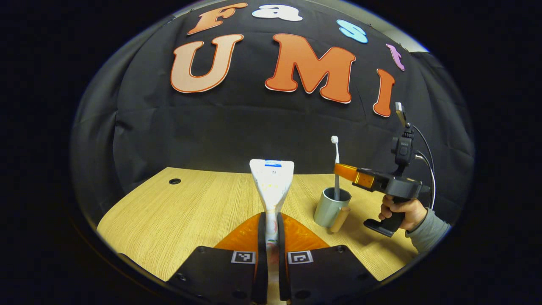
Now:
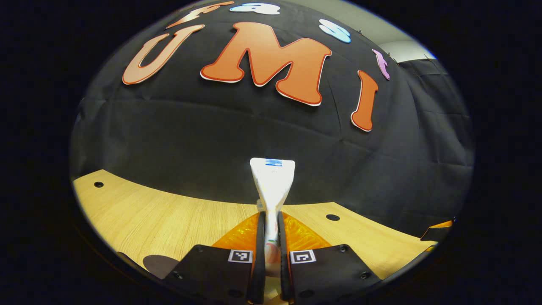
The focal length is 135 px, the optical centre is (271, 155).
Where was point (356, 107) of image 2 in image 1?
[377, 100]
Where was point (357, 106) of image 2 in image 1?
[377, 98]
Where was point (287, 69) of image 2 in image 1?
[326, 78]
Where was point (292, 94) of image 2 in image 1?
[331, 96]
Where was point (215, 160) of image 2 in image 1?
[282, 143]
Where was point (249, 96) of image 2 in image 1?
[301, 100]
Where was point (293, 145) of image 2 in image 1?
[332, 131]
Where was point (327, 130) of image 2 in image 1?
[355, 119]
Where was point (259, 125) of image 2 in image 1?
[311, 119]
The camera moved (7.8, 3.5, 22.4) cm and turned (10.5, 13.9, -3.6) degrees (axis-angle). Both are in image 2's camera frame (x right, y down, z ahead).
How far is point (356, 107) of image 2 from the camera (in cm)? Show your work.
Match in image 1: (377, 100)
Lens distortion: too large to triangulate
Estimated depth ~ 48.5 cm
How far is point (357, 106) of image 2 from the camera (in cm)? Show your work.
Match in image 1: (377, 98)
Lens distortion: too large to triangulate
Estimated depth ~ 48.3 cm
